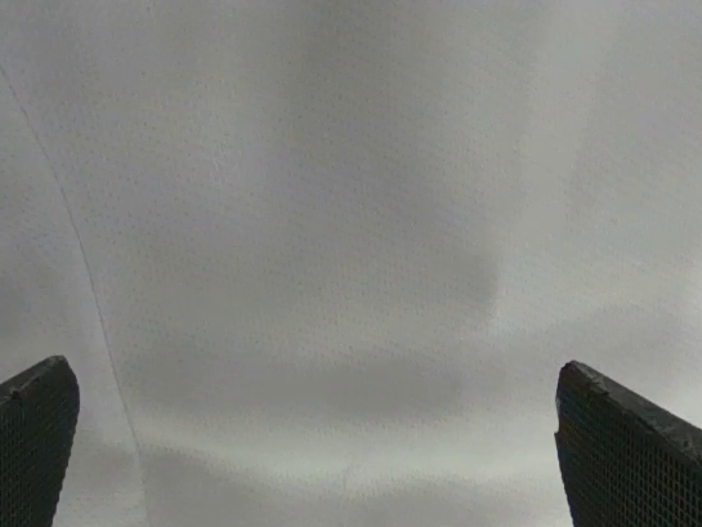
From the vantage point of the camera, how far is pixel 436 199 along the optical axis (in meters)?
0.16

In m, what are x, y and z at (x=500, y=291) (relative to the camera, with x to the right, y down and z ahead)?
(0.030, 0.006, 0.172)

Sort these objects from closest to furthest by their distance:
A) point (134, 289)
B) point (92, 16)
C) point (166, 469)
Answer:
point (92, 16) → point (134, 289) → point (166, 469)

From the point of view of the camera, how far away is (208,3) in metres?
0.14

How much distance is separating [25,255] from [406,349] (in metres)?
0.08

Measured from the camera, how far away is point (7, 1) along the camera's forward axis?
13.0cm

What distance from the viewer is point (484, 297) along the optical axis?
172mm

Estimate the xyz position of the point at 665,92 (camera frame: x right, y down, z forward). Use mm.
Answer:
(59, -32, 159)

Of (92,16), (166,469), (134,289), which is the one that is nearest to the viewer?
(92,16)

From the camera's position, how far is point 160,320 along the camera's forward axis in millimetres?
160

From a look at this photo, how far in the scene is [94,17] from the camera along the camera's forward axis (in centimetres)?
13.4

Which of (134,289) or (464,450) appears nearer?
(134,289)

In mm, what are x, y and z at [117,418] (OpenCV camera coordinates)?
(-48, 32, 168)

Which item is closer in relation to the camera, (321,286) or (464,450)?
(321,286)

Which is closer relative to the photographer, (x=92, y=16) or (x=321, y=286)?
(x=92, y=16)

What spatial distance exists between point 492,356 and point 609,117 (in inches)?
2.14

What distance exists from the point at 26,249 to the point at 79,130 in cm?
2.5

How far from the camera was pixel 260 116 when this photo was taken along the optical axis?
146 mm

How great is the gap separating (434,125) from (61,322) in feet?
0.26

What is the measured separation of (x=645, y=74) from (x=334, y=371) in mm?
83

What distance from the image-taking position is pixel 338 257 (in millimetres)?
162

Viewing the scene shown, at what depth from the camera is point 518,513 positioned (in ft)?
0.66

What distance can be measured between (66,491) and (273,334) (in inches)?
2.24
